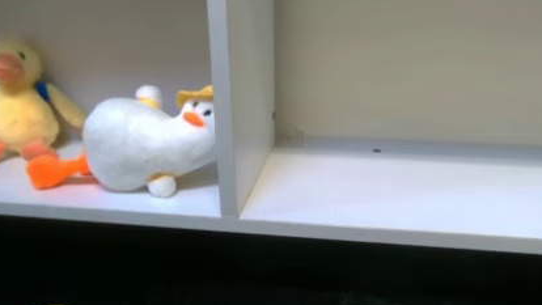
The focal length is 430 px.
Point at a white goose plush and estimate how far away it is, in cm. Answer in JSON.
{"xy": [145, 147], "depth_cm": 33.5}
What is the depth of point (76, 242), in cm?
46.9
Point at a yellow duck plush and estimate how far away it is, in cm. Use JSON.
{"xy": [17, 102], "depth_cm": 41.7}
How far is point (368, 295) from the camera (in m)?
0.380
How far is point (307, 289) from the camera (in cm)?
38.9
